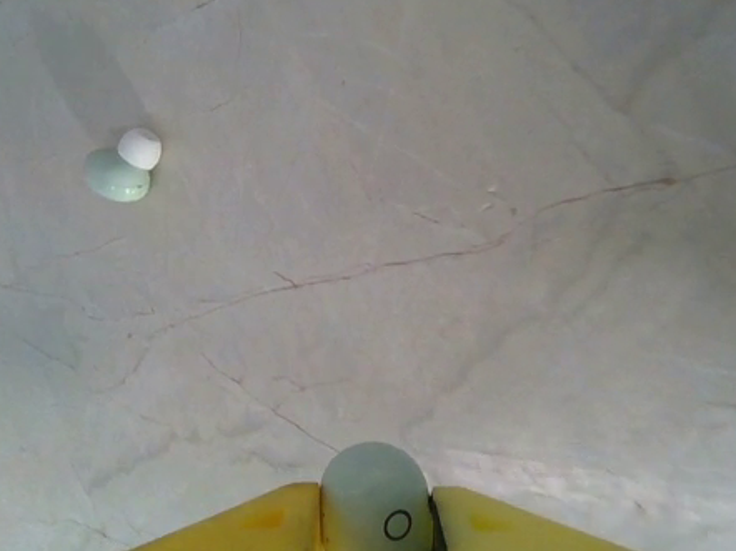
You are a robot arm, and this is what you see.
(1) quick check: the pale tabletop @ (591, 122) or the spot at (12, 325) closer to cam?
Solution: The pale tabletop @ (591, 122), I think.
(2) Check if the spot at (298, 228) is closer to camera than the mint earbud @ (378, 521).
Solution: No.
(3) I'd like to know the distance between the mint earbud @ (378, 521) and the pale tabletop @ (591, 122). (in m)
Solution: Just about 0.089m.
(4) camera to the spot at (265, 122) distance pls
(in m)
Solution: Maybe 0.173m.
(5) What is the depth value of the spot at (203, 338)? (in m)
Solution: The camera is 0.201m from the spot at (203, 338).
